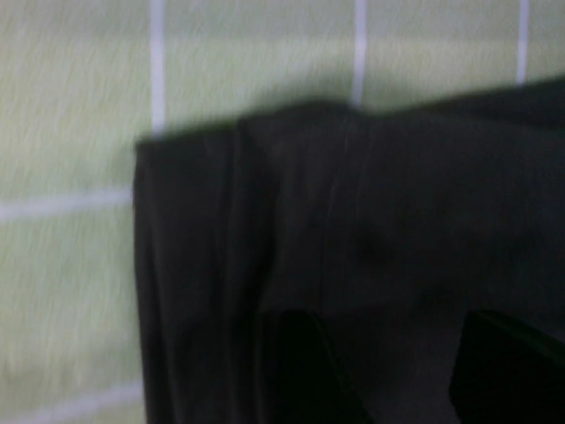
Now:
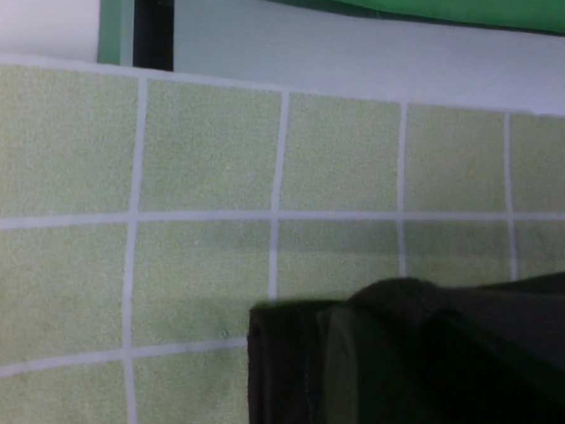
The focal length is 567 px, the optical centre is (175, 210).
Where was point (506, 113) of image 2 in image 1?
out of view
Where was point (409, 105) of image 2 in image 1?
out of view
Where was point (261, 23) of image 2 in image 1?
out of view
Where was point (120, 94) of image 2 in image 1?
out of view
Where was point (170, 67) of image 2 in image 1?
out of view
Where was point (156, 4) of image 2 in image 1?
out of view
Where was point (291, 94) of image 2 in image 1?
out of view
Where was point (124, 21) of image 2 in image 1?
out of view
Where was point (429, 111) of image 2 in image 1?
out of view
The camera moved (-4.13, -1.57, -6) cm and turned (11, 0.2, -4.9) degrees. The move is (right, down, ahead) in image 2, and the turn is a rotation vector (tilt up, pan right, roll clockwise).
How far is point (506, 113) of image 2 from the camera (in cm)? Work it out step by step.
In image 1: out of view, so can't triangulate
Depth ~ 21.1 cm
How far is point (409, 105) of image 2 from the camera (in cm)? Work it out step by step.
In image 1: out of view, so can't triangulate
Depth ~ 19.7 cm
